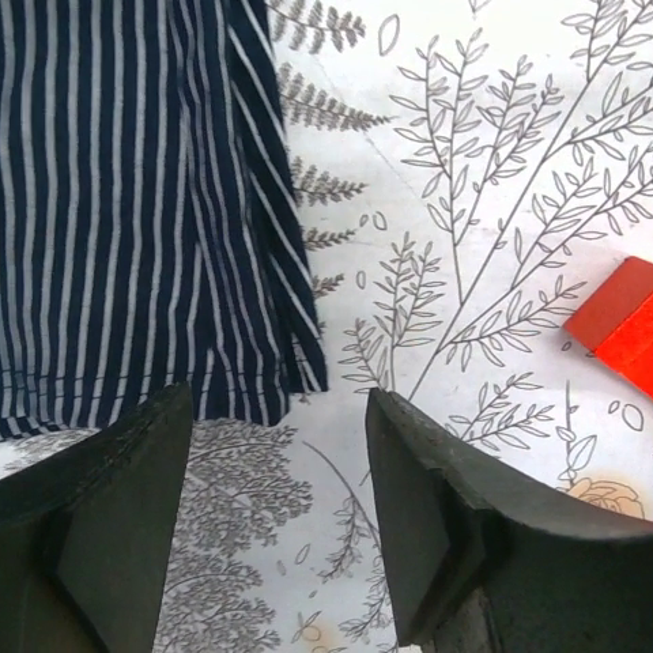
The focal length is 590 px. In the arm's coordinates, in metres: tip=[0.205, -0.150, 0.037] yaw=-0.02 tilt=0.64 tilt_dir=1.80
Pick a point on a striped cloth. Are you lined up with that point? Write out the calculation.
Striped cloth: pixel (3, 223)
Where the gripper would land if lowered vertically: (291, 376)
Gap right in the picture ≈ -0.086 m
Gap up in the picture ≈ 0.043 m
Picture right, in the arm's axes = (cos(yaw), sin(yaw)) = (cos(-0.02), sin(-0.02)) = (1.000, -0.020)
Picture up, in the arm's axes = (-sin(yaw), cos(yaw)) = (0.020, 1.000)
Move = gap right · picture right + gap up · picture up = -0.086 · (1.000, -0.020) + 0.043 · (0.020, 1.000) = (-0.085, 0.045) m
Goal = tip + move = (0.205, -0.150) + (-0.085, 0.045) = (0.120, -0.105) m
Length of the move = √((-0.085)² + 0.045²) = 0.096 m
Lined up (within 0.02 m)? 0.096 ≥ 0.02, so no
